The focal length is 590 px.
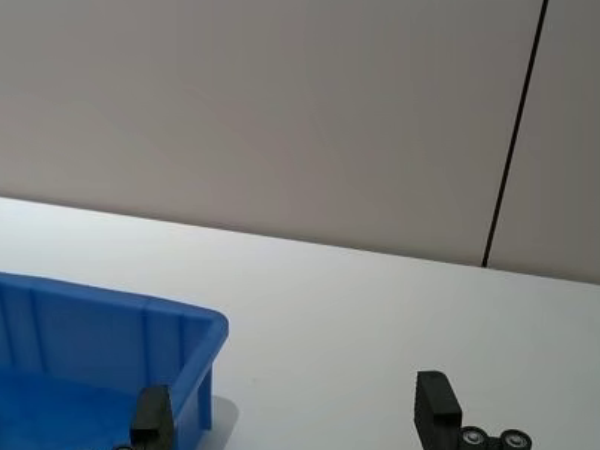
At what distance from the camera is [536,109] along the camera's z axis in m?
0.500

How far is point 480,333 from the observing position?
18.28 inches

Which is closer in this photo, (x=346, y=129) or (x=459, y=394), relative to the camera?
(x=459, y=394)

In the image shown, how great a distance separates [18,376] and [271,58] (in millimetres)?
330

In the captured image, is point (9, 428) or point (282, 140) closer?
point (9, 428)

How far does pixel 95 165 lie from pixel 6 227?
107 millimetres

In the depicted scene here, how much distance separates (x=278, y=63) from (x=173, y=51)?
9.8 cm

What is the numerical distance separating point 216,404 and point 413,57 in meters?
0.324

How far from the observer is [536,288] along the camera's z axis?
1.716ft

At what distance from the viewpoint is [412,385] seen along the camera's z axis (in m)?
0.408

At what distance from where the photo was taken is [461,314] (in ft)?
1.597

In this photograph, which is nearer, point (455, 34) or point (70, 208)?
point (455, 34)

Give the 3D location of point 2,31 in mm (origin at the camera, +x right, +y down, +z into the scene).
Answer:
(-284, -184, 550)

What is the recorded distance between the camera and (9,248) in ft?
1.736

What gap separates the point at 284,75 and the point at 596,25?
0.252 meters

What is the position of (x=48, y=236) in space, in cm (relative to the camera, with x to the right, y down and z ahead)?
(-24.3, 1.1, 55.5)

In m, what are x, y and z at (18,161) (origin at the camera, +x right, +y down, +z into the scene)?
(-0.299, -0.068, 0.611)

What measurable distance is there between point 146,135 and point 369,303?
27.3 centimetres

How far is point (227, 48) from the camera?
526mm

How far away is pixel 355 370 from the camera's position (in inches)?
16.43

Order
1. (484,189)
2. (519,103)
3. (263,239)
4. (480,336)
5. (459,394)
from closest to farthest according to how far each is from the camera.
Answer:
(459,394) < (480,336) < (519,103) < (484,189) < (263,239)

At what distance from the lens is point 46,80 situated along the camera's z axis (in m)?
0.565

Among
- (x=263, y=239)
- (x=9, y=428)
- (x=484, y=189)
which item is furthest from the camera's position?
(x=263, y=239)
